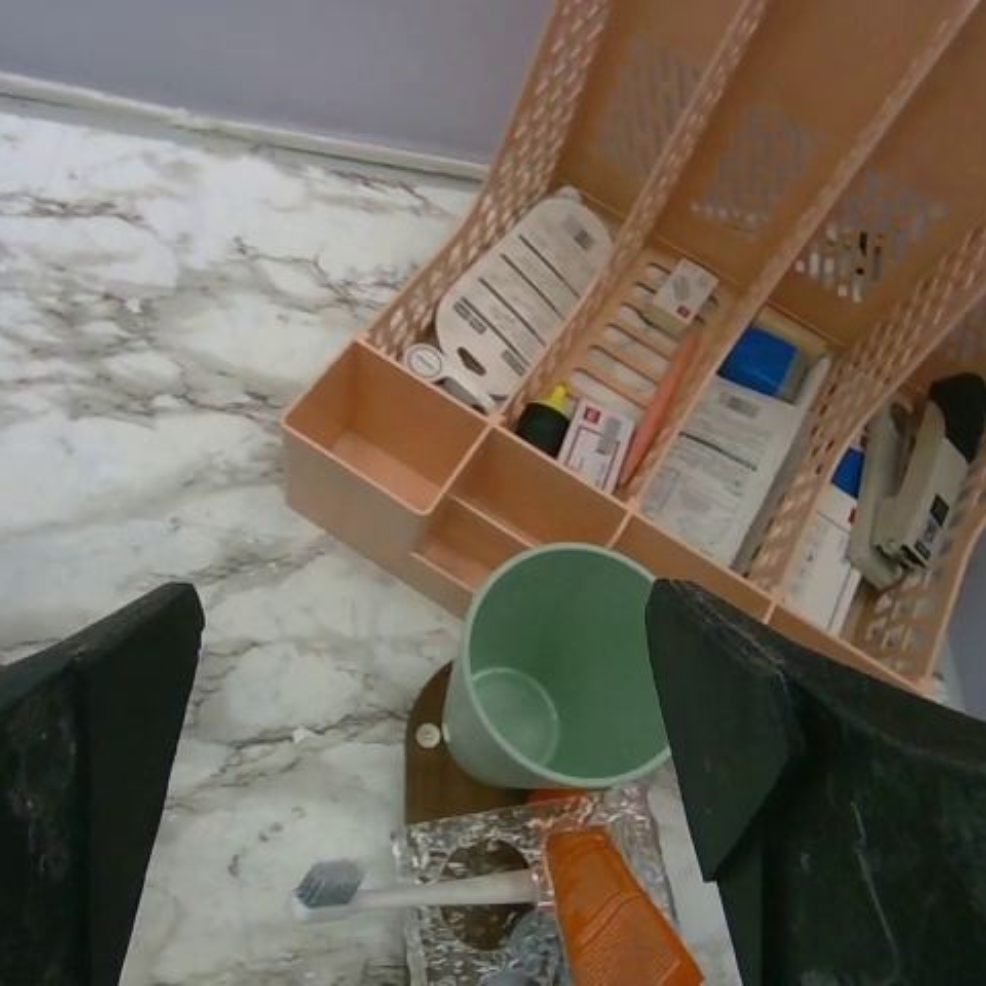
### Were the two exactly the same model, which would appear tinier in this gripper's view, the mint green cup seen at (553, 707) or the toothbrush seen at (329, 894)?
A: the toothbrush
B: the mint green cup
B: the mint green cup

### Looking from the bottom of the picture upward, is the mint green cup seen at (553, 707) seen later than the toothbrush seen at (329, 894)?
A: yes
B: no
A: yes

### In standard image pixel coordinates, would the check x(the mint green cup seen at (553, 707)) > x(the toothbrush seen at (329, 894)) pass?
A: yes
B: no
A: yes

### To bring the camera into contact with one of the mint green cup seen at (553, 707) or the toothbrush seen at (329, 894), which needs more travel?
A: the toothbrush
B: the mint green cup
B: the mint green cup

### Would the NumPy slice img[:, :img.shape[1] // 2] include the toothbrush seen at (329, 894)?
A: no
B: yes
B: yes

